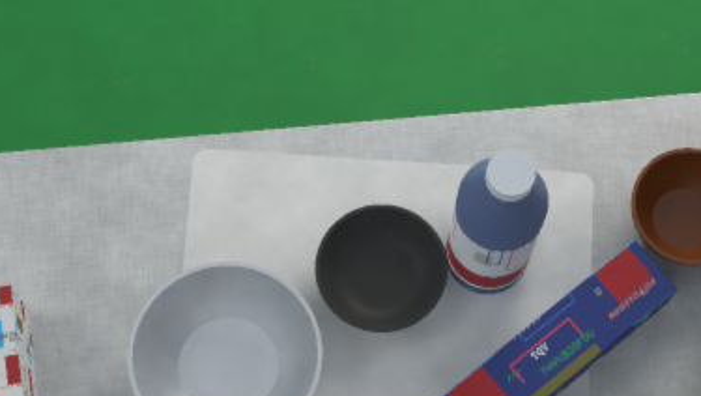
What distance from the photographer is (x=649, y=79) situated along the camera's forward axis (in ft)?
6.586

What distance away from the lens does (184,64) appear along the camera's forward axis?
200.7 cm

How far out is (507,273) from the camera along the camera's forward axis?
122.2cm

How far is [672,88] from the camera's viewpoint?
2.004 meters

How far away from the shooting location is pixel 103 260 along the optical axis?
1.277 m

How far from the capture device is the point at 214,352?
125.3 centimetres

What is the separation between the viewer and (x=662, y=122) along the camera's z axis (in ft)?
4.305

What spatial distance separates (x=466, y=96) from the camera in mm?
1999

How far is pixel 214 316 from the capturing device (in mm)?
1259

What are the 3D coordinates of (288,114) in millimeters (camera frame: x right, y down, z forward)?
(-67, -91, 1990)
